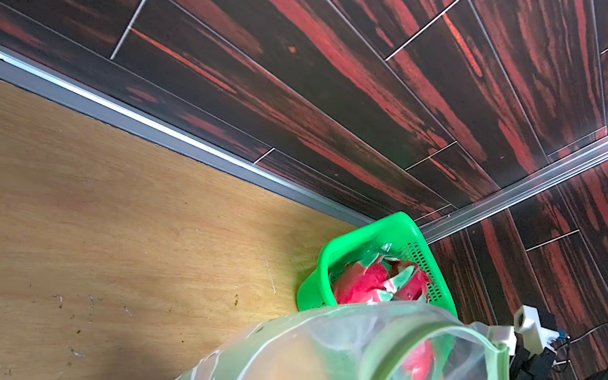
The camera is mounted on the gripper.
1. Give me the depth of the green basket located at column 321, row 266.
16.7 inches
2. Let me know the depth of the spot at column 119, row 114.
17.6 inches
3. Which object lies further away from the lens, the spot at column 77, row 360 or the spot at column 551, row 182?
the spot at column 551, row 182
